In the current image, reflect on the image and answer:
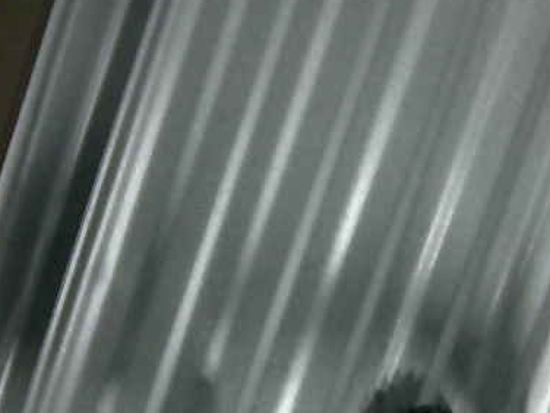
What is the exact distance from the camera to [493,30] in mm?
154

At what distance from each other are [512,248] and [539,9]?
0.182 ft

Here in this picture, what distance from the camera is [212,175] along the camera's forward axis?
162 millimetres

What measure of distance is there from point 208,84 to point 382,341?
7.3 centimetres

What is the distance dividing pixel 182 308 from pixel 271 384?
1.10 inches

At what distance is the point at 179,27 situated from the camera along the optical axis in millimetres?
161

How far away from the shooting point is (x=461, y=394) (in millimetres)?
159

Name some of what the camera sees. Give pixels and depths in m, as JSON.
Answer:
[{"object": "ribbed metal tray", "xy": [307, 167], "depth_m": 0.160}]

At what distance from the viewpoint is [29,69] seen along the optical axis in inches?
6.52

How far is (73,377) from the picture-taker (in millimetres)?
166

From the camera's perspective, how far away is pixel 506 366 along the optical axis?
0.158 meters

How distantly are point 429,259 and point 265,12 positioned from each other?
0.226ft

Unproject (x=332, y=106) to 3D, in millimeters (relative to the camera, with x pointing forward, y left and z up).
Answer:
(159, -13, 23)

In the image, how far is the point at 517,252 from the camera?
0.156 m

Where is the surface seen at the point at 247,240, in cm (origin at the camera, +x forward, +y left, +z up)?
(16.2, 0.6, -0.8)
